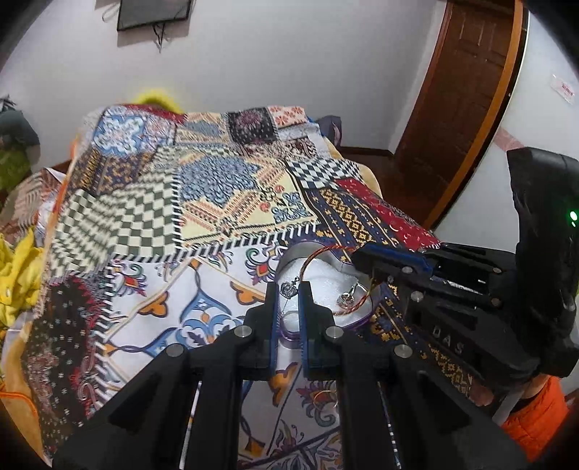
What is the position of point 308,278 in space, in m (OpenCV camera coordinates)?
(0.016, 0.042, 0.207)

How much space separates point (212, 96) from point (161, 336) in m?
1.353

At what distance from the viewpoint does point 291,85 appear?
4.021 ft

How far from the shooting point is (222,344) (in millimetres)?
72

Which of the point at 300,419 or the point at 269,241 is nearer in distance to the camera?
the point at 300,419

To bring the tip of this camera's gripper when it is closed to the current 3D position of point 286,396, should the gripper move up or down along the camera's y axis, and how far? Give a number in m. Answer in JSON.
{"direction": "down", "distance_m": 0.096}

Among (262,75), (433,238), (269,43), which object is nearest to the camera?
(433,238)

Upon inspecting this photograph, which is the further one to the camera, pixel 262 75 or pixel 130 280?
pixel 262 75

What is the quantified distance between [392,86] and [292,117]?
1.476 metres

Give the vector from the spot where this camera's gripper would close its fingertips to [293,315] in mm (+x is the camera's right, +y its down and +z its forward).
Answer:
(3, 34, 46)

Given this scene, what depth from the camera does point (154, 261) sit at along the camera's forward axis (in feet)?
0.670

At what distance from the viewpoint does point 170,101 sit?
98.2 centimetres

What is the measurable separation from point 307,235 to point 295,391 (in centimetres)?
17.4

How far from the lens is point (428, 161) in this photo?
1598mm

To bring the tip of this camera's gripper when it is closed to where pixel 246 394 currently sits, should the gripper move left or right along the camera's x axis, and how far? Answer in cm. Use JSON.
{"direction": "left", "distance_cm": 3.4}

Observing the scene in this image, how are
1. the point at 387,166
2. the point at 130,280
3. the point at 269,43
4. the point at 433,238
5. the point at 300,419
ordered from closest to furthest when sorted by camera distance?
the point at 300,419
the point at 130,280
the point at 433,238
the point at 269,43
the point at 387,166

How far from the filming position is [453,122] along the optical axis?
1260mm

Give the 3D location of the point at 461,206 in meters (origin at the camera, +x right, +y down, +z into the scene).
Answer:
(0.915, -0.142, 0.929)

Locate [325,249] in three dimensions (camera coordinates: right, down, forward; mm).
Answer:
(35, 16, 217)

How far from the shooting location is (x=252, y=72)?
106.8 cm

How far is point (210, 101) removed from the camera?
1.105 meters

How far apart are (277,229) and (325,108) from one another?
4.992 ft

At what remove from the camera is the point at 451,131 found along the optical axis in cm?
130.0

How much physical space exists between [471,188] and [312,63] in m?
1.216

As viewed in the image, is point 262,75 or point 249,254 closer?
point 249,254

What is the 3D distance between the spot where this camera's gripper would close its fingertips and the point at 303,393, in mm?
98
